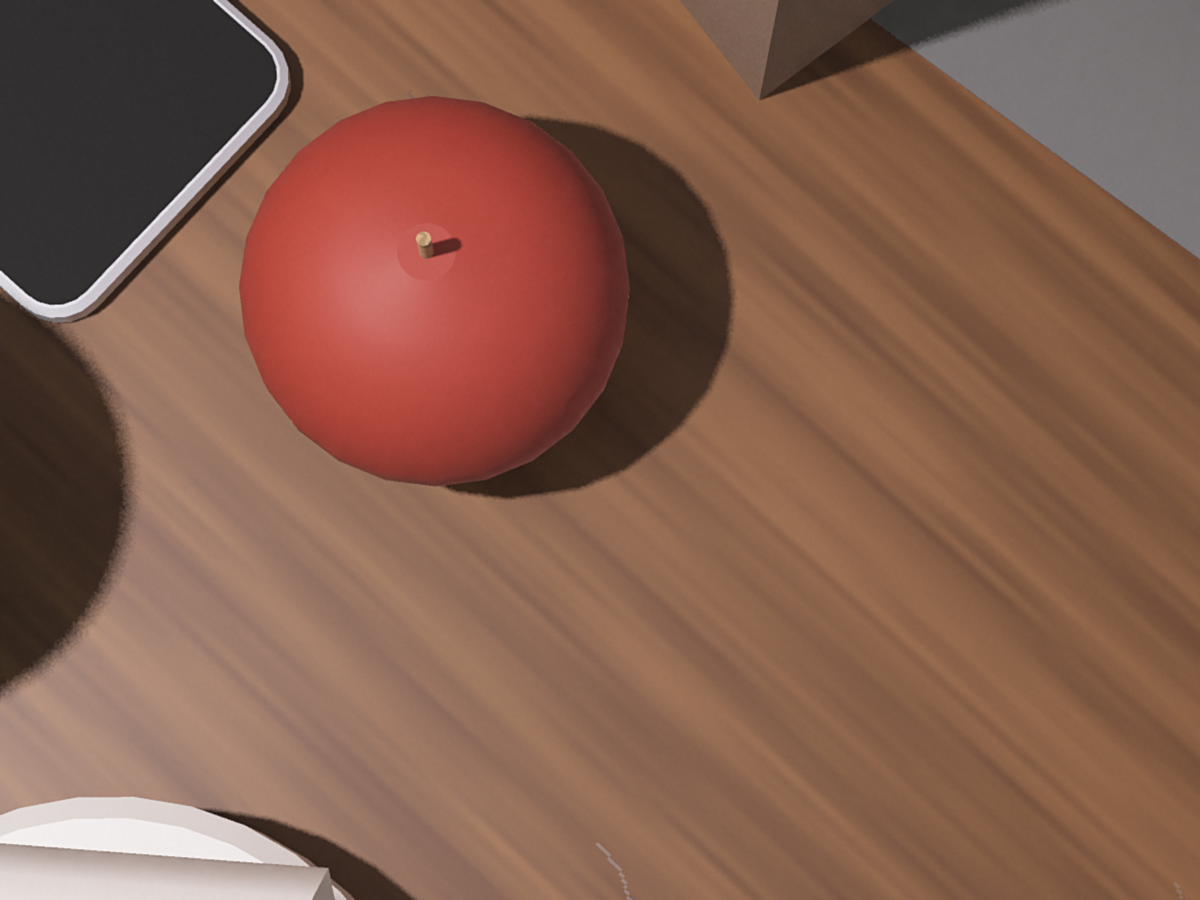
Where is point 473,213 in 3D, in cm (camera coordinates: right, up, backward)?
(-2.2, 4.1, -56.4)

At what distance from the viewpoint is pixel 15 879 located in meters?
0.399

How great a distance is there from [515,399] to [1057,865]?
140 millimetres

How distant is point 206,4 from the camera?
0.628 metres

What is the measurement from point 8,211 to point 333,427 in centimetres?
9.1

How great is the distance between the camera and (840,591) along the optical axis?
0.618 metres

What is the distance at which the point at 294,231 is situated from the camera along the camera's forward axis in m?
0.569

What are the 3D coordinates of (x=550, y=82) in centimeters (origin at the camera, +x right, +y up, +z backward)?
(-1.0, 7.2, -63.4)

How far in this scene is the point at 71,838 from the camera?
0.575m

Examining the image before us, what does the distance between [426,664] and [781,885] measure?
3.12 inches

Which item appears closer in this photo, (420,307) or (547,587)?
(420,307)

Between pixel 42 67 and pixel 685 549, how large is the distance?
15.5cm

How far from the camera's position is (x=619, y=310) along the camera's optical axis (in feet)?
1.916

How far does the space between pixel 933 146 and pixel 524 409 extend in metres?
0.112

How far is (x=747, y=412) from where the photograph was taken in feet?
2.046

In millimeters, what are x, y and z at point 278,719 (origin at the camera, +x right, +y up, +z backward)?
(-61, -51, -614)

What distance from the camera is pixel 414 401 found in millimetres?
566

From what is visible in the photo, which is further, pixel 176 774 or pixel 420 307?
pixel 176 774

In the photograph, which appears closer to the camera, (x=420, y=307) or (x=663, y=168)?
(x=420, y=307)

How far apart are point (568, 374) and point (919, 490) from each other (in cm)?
8.5

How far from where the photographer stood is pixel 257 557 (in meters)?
0.619
